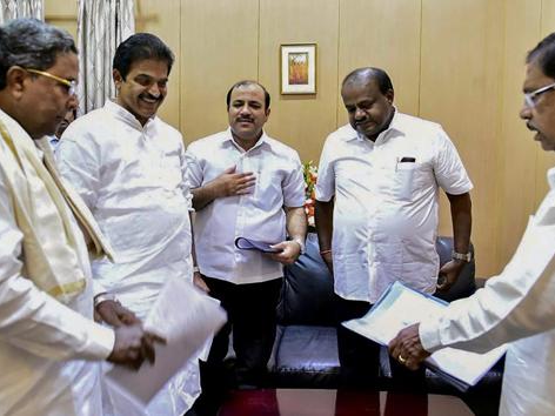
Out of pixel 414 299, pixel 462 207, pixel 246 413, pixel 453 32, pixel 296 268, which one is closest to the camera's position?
pixel 414 299

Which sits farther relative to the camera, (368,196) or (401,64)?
(401,64)

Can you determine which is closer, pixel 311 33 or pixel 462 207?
pixel 462 207

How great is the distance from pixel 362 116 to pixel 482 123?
200cm

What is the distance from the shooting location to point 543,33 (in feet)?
10.9

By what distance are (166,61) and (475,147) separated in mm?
2667

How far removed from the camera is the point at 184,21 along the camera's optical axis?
4200 millimetres

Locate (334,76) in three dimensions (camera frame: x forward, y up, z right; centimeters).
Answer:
(413, 91, 40)

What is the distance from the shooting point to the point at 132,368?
1.20 metres

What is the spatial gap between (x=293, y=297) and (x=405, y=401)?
129 cm

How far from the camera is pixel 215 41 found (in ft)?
13.8

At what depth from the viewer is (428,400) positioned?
223 centimetres

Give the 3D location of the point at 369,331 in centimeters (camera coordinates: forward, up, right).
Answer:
(164, -34, 26)

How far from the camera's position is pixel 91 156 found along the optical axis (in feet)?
6.22

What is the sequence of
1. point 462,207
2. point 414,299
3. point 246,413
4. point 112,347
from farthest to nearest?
1. point 462,207
2. point 246,413
3. point 414,299
4. point 112,347

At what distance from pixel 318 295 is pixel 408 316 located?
5.74 ft

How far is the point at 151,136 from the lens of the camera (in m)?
2.08

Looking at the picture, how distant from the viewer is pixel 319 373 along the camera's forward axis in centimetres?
282

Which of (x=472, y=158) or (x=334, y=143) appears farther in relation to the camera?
(x=472, y=158)

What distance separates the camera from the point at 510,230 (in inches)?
148

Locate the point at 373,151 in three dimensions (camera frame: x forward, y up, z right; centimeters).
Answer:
(241, 23, 39)

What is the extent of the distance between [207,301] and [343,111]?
3004 mm

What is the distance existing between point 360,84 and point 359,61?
1.86m
